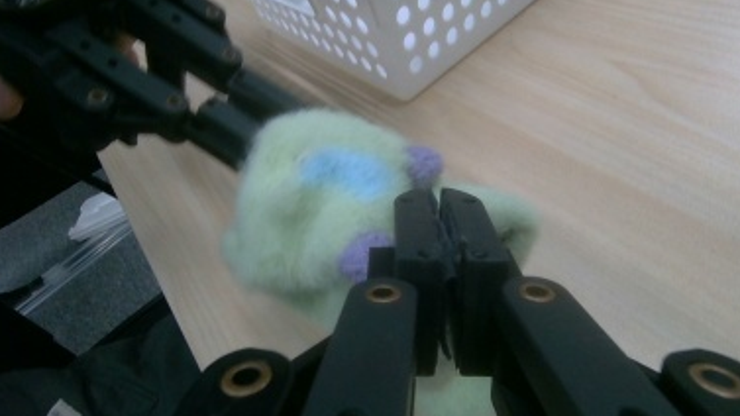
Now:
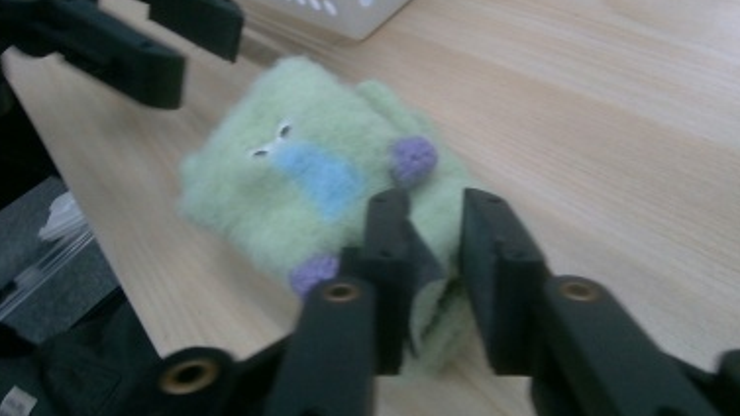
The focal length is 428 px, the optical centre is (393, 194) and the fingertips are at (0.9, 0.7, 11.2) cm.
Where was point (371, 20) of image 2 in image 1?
[418, 83]
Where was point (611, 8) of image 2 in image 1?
[647, 93]
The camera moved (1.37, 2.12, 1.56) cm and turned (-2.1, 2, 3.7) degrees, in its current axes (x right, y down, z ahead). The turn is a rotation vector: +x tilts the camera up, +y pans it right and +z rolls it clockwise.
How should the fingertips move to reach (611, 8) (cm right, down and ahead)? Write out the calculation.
In image 1: (647, 93)
Lens distortion: small
Corrected for the turn = (647, 93) rotated by (2.1, -2, -3.7) degrees = (622, 63)
Disparity in y = 63 − 8 = 55 px
Pixels from centre = 63 − 194 = -131 px
Depth = (focal length × move down − pixels from centre × move ahead) ÷ disparity = (428 × 2.12 − (-131) × 1.56) ÷ 55 = (907.36 − (-204.36)) ÷ 55 = 1111.72 ÷ 55 = 20.2 cm
Right of the camera = (x − centre x) × depth ÷ focal length = (611 − 393) × 20.2 ÷ 428 = 10.3 cm
Down from the camera = (y − centre y) × depth ÷ focal length = (8 − 194) × 20.2 ÷ 428 = -8.8 cm
From the fingertips = (right, down, depth) − fingertips = (10.3, -8.8, 20.2) − (0.9, 0.7, 11.2) = (9.4, -9.5, 9.0) cm
Between the fingers? no
